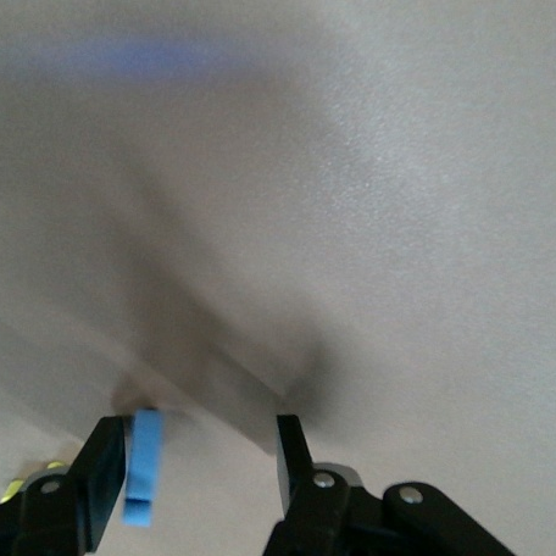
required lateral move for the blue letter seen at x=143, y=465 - left
